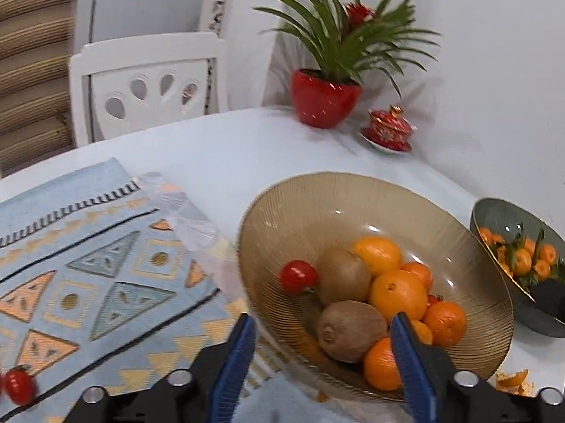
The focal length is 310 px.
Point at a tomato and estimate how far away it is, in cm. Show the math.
Location: (297, 276)
Endpoints: (281, 285), (313, 267)
Apparent size = sqrt((313 - 281)**2 + (285 - 267)**2) = 37 px
Real size ~ 3.3 cm
Depth = focal length * real size / apparent size = 310 * 3.3 / 37 = 27.6 cm
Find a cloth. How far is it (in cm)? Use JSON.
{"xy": [90, 294], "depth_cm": 21.0}
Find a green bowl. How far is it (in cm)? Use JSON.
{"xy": [501, 216], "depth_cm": 44.7}
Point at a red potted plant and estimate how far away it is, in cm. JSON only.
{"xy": [352, 38], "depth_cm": 48.7}
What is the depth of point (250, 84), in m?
0.66
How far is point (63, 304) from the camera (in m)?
0.19
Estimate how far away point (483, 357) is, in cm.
23.1
